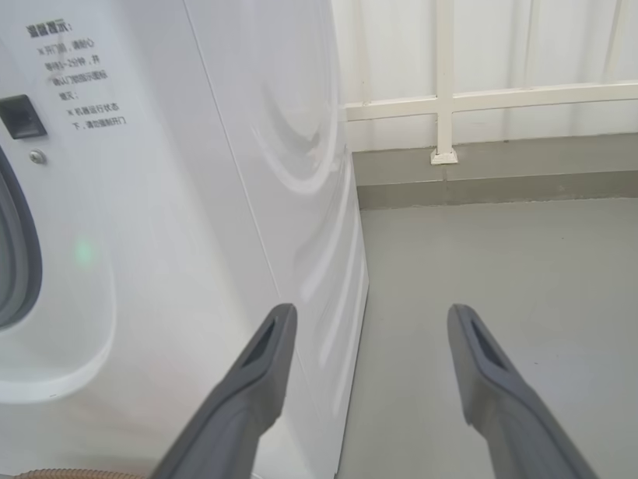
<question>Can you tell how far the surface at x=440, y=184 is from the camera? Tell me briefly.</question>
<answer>The surface at x=440, y=184 lies at roughly 90.9 centimeters from the camera.</answer>
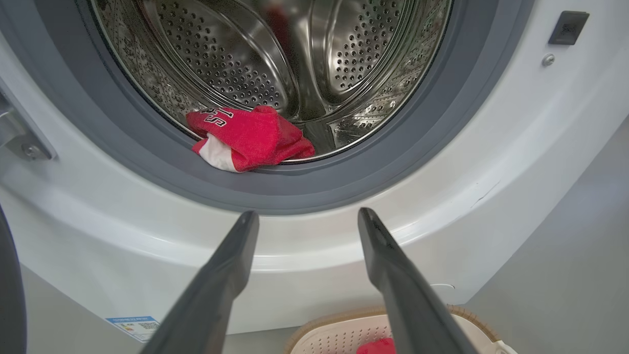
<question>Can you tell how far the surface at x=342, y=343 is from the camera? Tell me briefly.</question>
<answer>The surface at x=342, y=343 lies at roughly 36.0 centimeters from the camera.</answer>
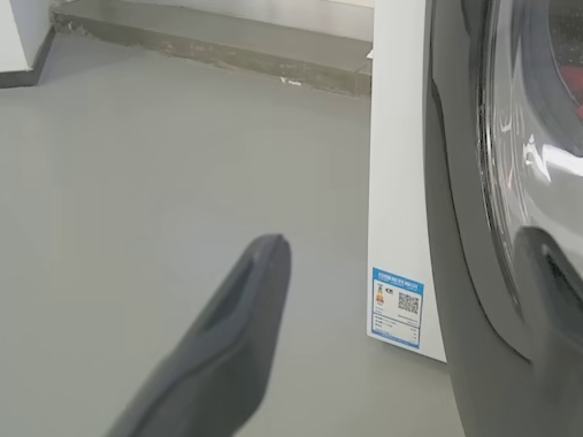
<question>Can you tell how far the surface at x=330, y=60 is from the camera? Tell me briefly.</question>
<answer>The surface at x=330, y=60 lies at roughly 131.6 centimeters from the camera.</answer>
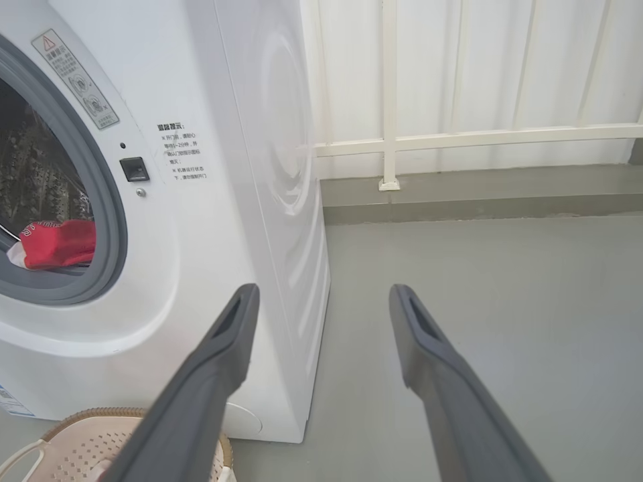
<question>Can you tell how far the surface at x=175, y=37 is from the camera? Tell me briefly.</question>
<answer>The surface at x=175, y=37 lies at roughly 21.3 centimeters from the camera.</answer>
